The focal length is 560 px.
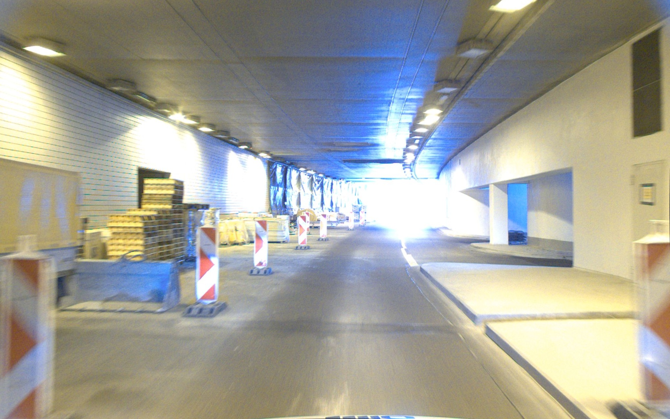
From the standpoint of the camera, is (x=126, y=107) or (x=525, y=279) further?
(x=126, y=107)

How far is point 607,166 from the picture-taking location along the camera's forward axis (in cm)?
1145

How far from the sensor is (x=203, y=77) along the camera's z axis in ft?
44.5

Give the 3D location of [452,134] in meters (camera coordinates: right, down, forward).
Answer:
(4.70, -2.88, 23.65)

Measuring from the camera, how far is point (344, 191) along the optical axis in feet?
229

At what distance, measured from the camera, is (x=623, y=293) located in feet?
29.3

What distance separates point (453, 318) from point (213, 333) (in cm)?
328

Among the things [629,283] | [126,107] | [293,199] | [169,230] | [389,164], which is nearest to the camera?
[629,283]

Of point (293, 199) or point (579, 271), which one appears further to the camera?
point (293, 199)

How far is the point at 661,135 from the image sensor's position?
941 cm

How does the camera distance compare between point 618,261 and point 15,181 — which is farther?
point 618,261

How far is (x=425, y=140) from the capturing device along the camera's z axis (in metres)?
24.9

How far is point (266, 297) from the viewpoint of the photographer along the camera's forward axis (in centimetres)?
926

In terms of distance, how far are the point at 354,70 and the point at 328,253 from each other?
24.3ft

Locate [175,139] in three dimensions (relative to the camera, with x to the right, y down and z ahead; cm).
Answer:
(-592, -227, 2023)

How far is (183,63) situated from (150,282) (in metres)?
5.48

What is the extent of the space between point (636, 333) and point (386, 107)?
12215 mm

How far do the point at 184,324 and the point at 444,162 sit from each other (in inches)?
1317

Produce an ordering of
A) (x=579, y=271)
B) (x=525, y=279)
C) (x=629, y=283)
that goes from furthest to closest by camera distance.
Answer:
(x=579, y=271) → (x=525, y=279) → (x=629, y=283)

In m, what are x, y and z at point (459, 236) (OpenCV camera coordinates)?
(6.55, 1.57, 30.93)

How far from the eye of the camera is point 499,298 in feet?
28.4

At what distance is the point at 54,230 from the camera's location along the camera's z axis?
21.1ft

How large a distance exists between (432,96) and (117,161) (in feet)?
29.1
